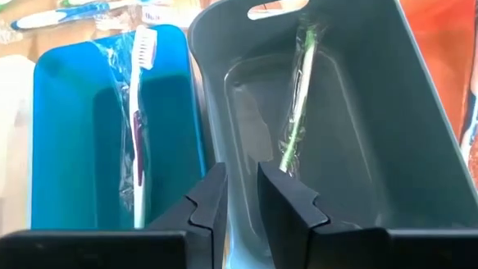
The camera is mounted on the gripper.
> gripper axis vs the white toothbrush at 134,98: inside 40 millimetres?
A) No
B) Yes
A
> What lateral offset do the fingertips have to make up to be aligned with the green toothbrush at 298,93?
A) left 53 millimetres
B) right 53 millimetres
B
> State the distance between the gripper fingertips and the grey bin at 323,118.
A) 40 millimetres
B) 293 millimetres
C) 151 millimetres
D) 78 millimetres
C
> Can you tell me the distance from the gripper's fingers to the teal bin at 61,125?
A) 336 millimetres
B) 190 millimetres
B
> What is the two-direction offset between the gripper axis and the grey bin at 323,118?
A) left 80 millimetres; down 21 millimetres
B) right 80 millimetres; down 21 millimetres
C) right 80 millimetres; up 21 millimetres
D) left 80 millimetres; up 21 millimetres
B
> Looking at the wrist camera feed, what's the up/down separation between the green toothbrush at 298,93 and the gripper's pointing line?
Up 3 millimetres.
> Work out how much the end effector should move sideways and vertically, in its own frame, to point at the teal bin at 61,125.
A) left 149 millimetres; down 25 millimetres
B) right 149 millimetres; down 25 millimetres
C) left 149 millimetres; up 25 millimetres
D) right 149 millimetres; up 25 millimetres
A
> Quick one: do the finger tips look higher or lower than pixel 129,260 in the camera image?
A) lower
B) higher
B
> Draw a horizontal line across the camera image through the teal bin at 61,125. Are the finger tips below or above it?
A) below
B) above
A
